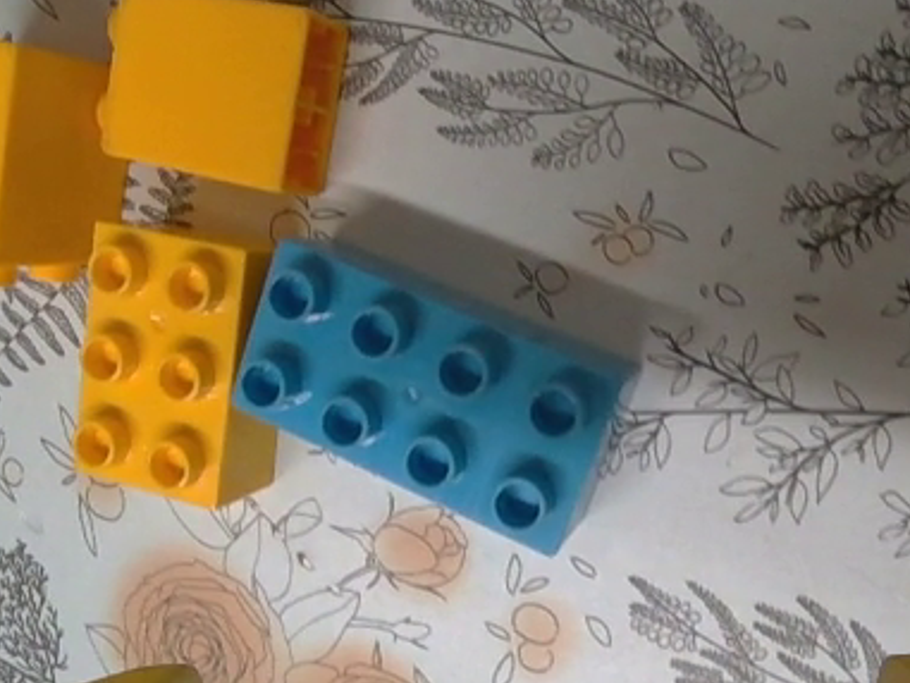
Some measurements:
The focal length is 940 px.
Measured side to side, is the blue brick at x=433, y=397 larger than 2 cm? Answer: Yes.
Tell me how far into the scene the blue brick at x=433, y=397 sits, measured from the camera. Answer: 15.3 cm.
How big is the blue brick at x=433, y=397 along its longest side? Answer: 6.4 cm.
